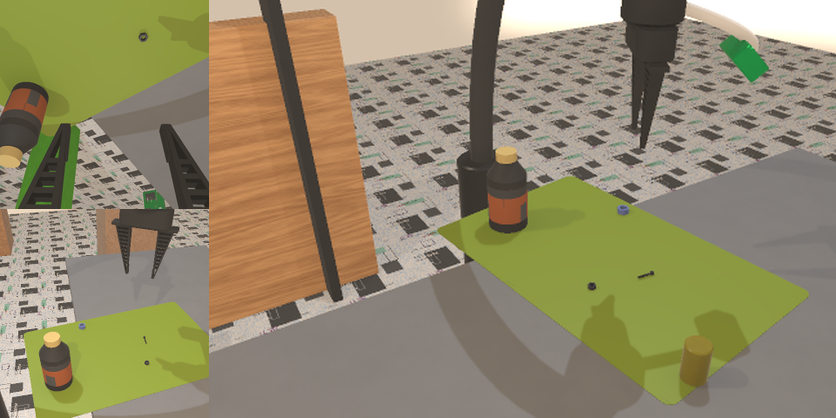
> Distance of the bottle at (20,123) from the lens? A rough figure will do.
294 mm
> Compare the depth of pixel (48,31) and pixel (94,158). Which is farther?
pixel (94,158)
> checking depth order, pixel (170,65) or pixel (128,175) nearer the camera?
pixel (170,65)
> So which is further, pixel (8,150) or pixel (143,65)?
pixel (143,65)
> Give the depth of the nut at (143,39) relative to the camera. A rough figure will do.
294 mm
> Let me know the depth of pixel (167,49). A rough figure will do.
307 mm
